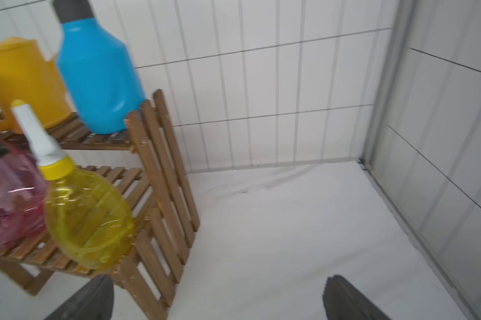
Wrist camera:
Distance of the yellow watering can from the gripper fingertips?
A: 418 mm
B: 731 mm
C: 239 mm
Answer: A
